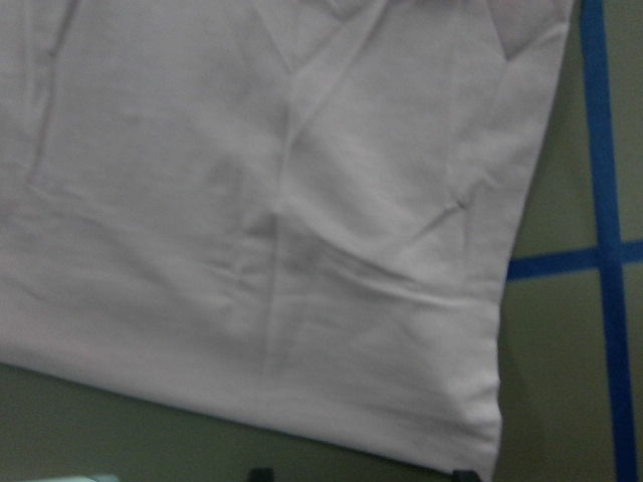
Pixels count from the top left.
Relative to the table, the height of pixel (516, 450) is 0.0 cm.
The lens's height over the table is 21.1 cm.
